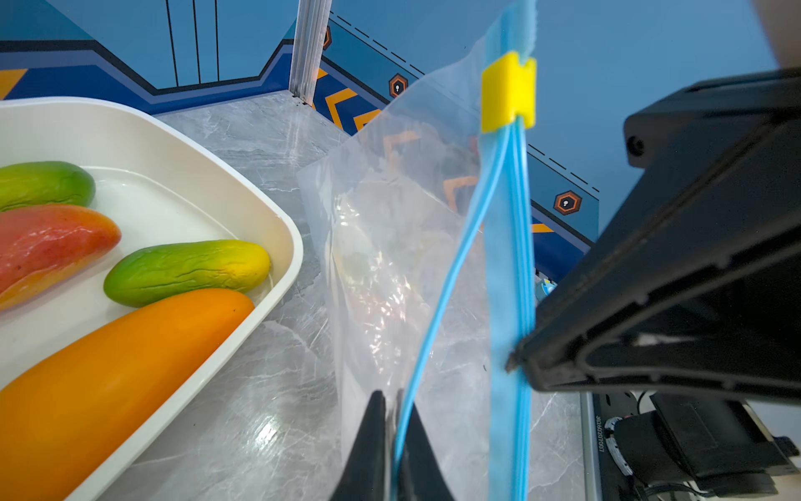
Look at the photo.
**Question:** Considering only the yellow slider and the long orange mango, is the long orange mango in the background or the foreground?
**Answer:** the background

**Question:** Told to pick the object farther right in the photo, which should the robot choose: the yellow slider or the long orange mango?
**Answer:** the yellow slider

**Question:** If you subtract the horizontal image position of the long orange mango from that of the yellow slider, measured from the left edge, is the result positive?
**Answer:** yes

